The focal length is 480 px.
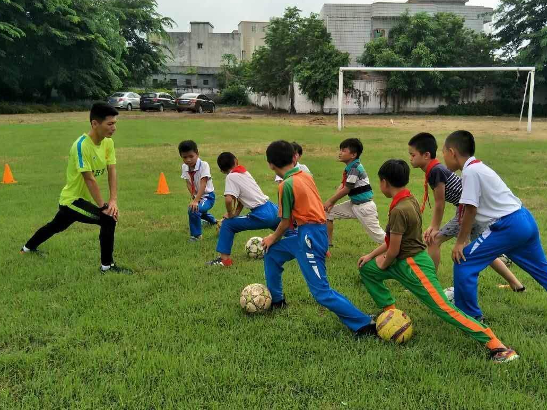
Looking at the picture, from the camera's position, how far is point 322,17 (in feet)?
133

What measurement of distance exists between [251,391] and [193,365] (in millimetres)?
496

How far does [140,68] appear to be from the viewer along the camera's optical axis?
4418 centimetres

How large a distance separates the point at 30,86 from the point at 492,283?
38.2m

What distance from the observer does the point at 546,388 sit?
289 cm

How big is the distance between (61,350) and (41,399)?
582 millimetres

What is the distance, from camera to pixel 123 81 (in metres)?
43.7

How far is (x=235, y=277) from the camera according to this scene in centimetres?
491

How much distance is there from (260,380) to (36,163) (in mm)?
11344

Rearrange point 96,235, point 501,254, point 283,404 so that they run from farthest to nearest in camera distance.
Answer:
point 96,235
point 501,254
point 283,404

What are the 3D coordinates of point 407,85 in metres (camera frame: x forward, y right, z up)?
(33.74, 9.57, 8.53)

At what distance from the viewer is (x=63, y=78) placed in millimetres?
34084

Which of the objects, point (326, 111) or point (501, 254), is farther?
point (326, 111)

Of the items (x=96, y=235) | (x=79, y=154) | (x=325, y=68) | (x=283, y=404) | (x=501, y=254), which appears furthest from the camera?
(x=325, y=68)

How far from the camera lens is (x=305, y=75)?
32144 millimetres

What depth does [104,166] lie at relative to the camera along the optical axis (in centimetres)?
514

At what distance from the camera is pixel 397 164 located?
140 inches

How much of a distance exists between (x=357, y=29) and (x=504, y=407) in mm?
41527

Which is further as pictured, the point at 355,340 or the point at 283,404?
the point at 355,340

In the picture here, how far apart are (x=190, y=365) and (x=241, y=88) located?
153 ft

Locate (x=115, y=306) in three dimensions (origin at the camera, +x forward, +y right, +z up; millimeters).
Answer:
(4210, -1384, -892)

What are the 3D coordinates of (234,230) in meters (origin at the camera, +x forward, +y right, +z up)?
(5.23, -0.42, -0.28)

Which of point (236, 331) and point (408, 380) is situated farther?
point (236, 331)
